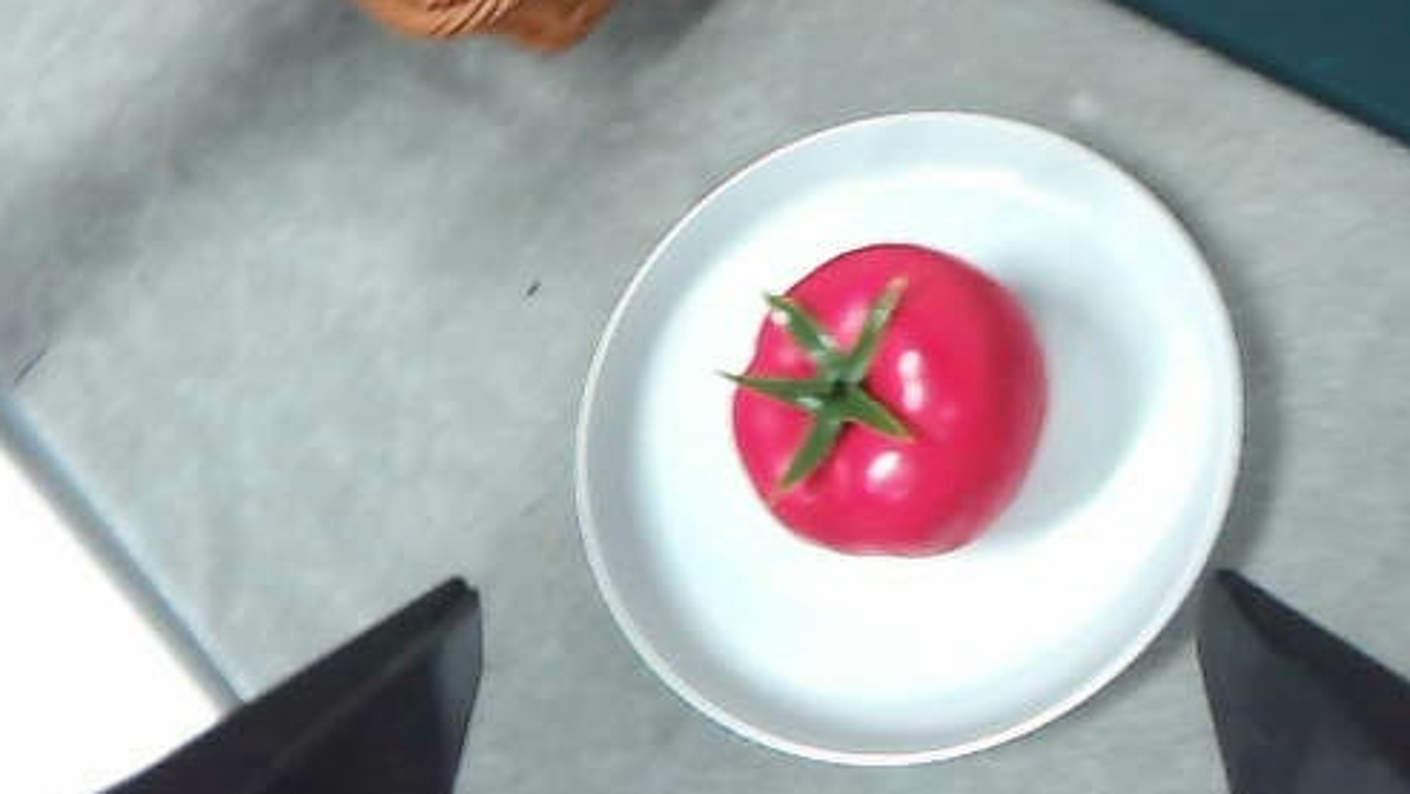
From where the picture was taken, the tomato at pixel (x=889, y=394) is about 12.2 in away.
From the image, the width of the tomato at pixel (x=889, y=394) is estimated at 2.9 in.
